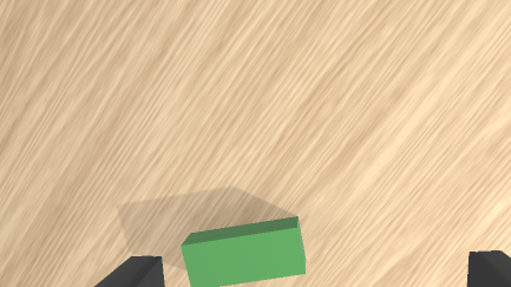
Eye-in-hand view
Q: Which is nearer the fingertip pads, the block or the spot at pixel <53, 224>?
A: the block
Q: Lateral offset, tool tip to the spot at pixel <11, 204>?
A: 21cm left
Q: Let me know the depth of the spot at pixel <11, 204>.
A: around 29cm
